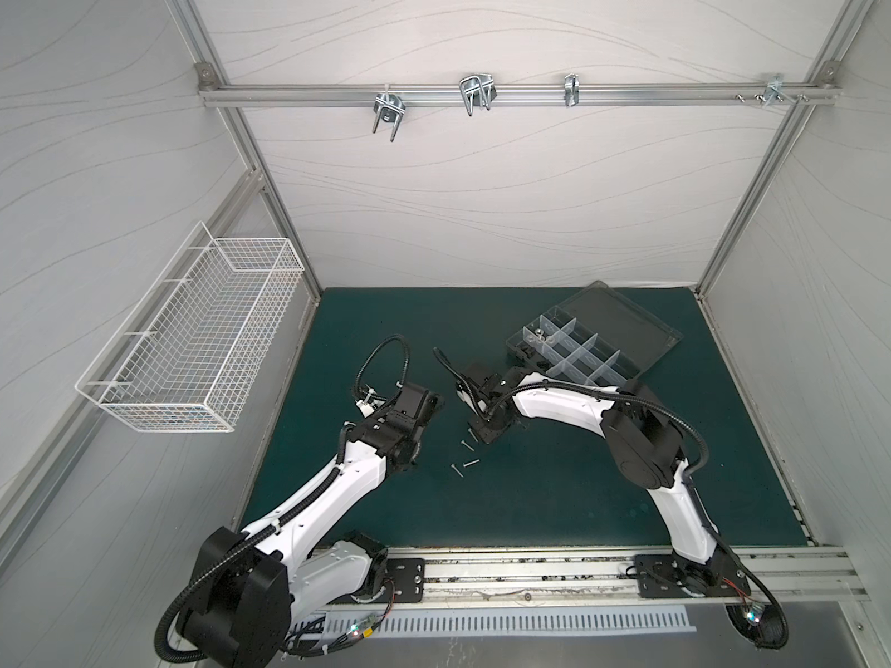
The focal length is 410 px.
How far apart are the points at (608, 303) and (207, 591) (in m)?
1.088
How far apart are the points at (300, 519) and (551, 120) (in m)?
0.862
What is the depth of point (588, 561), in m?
0.785
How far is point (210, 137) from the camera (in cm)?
82.7
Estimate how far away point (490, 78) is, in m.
0.788
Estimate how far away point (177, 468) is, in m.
0.714
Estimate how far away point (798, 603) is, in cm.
74.1
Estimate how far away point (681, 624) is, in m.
0.712
